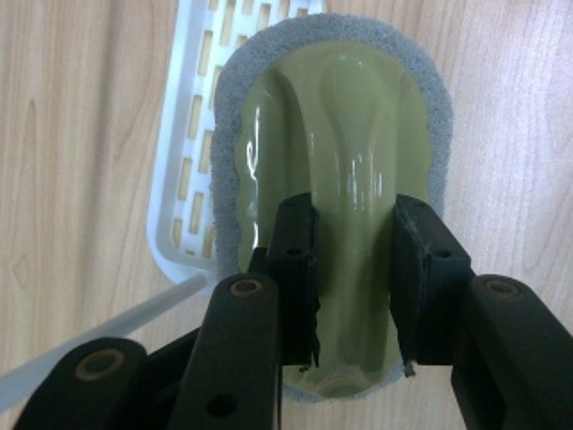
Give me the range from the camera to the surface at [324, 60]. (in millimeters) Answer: 99
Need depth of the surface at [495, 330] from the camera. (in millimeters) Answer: 60
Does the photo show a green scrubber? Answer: Yes.
